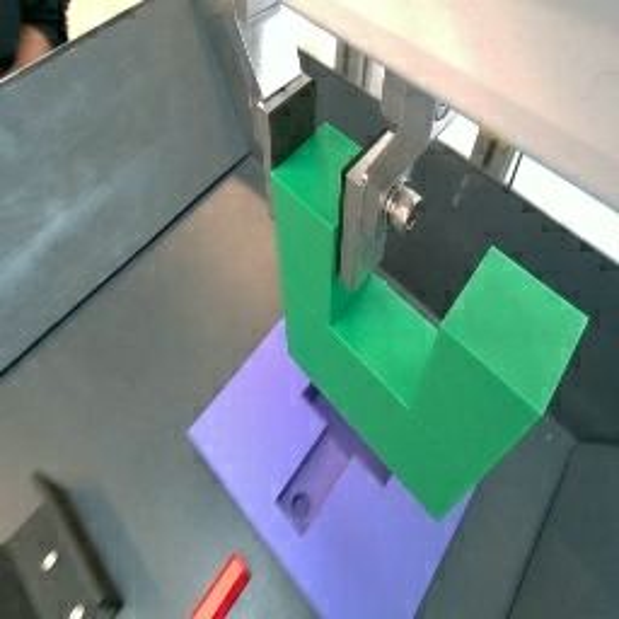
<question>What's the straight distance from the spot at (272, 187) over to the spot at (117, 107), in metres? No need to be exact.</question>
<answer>0.48 meters</answer>
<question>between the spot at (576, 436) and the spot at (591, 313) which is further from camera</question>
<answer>the spot at (576, 436)</answer>
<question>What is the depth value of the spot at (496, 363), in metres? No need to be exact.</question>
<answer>0.10 meters</answer>
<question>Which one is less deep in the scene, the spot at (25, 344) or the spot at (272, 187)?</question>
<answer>the spot at (272, 187)</answer>
